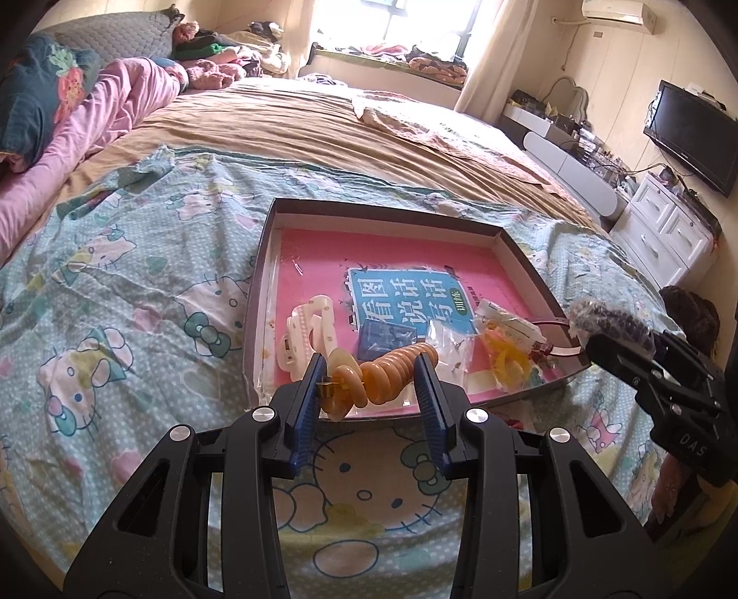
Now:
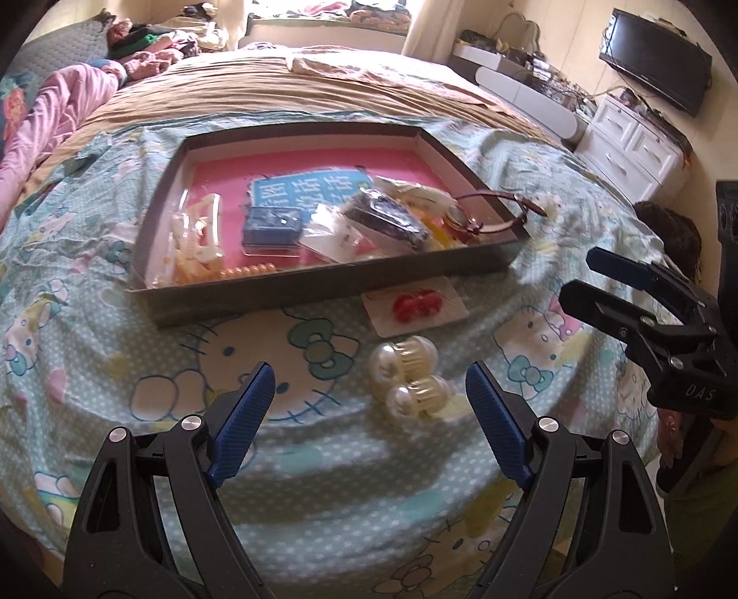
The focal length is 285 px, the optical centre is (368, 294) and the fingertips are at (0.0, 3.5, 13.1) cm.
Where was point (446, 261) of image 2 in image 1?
[529, 393]
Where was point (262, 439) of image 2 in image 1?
[384, 547]
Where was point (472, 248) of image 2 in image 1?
[550, 383]
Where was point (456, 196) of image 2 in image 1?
[537, 322]
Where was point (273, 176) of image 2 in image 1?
[369, 267]
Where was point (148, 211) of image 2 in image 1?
[250, 292]
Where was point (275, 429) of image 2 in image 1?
[395, 539]
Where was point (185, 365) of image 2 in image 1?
[301, 479]
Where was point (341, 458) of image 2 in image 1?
[444, 557]
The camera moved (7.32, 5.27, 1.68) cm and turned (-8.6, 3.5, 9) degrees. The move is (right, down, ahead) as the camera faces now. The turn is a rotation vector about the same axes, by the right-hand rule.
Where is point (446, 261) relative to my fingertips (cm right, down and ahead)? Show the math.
In image 1: (529, 393)
Lens distortion: too large to triangulate
Estimated depth ≈ 19.4 cm
Right of the camera ≈ 5.5 cm
Down from the camera ≈ -2.3 cm
Offset = (right, down, depth) - fingertips = (5.5, -2.3, 19.4) - (0.0, 3.5, 13.1) = (5.5, -5.8, 6.3) cm
Would closing now pinch that exact spot? no
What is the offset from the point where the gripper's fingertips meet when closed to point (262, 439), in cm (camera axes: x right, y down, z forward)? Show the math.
In image 1: (384, 547)
Lens distortion: too large to triangulate
Estimated depth ≈ 11.8 cm
Right of the camera ≈ -5.1 cm
Down from the camera ≈ 7.0 cm
Offset = (right, down, depth) - fingertips = (-5.1, 7.0, 11.8) - (0.0, 3.5, 13.1) = (-5.1, 3.5, -1.3) cm
Would closing now pinch that exact spot? no
